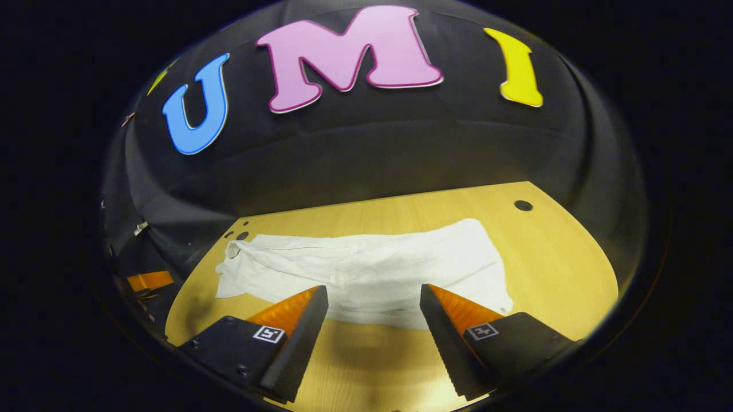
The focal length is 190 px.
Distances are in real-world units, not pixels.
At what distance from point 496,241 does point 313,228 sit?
1.471 ft

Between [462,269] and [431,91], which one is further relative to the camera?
[431,91]

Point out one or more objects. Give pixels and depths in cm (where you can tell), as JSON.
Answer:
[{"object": "wooden table", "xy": [561, 257]}, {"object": "white trousers", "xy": [366, 274], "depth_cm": 27.6}]

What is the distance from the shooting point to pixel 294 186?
19.12 inches

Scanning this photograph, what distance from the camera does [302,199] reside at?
1.731ft

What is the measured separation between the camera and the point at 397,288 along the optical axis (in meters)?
0.242

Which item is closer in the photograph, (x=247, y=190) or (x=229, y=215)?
(x=247, y=190)

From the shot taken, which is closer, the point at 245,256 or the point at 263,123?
the point at 263,123

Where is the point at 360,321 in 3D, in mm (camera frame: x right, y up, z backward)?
(-11, -194, -235)

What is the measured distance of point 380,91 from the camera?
0.938 ft

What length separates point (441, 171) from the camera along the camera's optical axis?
444 mm

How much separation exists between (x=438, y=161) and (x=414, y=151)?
0.071m

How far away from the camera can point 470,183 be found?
472 millimetres

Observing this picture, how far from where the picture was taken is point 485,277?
0.693ft

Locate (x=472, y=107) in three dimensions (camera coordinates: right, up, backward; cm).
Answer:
(23.1, 25.8, -29.4)

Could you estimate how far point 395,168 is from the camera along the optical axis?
0.439 metres

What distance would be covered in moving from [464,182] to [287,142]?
1.586 feet

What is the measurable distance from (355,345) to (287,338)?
0.667ft
